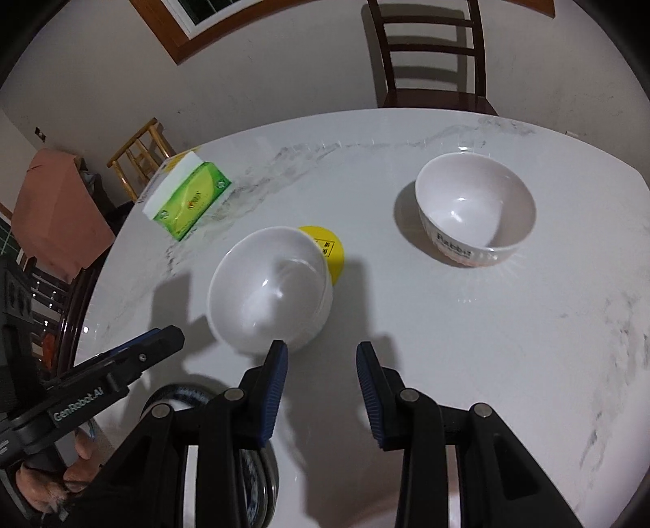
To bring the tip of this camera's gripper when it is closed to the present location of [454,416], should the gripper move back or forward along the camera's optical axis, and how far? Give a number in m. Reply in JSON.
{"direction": "back", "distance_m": 0.064}

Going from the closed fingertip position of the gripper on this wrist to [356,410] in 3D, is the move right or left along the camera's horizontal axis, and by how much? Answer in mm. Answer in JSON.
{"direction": "right", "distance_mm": 29}

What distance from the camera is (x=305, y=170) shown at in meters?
0.34

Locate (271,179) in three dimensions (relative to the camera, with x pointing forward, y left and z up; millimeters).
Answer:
(353, 74, 154)

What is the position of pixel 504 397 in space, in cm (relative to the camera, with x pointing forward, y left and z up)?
(15.2, -15.6, -9.9)

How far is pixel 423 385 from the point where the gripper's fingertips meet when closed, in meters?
0.11

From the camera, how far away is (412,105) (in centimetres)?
57.9

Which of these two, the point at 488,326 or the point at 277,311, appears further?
the point at 277,311

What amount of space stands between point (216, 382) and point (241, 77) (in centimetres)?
111.3

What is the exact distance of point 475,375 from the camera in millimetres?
169

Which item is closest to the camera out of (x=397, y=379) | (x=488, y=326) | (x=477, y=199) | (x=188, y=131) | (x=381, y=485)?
(x=397, y=379)

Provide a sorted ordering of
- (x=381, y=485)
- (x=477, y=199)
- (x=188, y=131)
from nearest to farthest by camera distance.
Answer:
(x=381, y=485)
(x=477, y=199)
(x=188, y=131)

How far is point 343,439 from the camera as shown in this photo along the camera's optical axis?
18.3cm

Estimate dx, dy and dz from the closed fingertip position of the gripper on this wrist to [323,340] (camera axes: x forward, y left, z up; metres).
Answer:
(0.097, -0.002, -0.019)

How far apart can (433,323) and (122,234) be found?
71.1 centimetres

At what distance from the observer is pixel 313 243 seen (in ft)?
0.65

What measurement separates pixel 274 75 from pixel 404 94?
52.3 cm

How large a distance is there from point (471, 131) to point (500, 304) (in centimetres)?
27.6

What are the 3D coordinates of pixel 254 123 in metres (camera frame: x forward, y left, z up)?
(0.974, 0.310, 0.740)

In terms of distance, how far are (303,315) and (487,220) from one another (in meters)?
0.22

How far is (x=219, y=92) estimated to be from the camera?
81.8 centimetres

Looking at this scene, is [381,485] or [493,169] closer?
[381,485]

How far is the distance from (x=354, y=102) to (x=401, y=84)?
213 millimetres

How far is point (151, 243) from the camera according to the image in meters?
0.41

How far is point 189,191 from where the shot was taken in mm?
335

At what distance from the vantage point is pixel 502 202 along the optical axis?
193 mm
